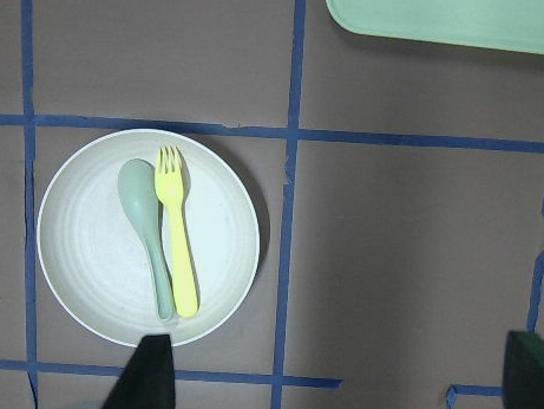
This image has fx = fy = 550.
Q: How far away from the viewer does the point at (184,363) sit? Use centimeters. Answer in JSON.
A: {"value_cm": 54.0}
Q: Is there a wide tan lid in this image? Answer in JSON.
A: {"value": false}
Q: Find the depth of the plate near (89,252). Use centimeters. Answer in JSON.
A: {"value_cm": 52.2}
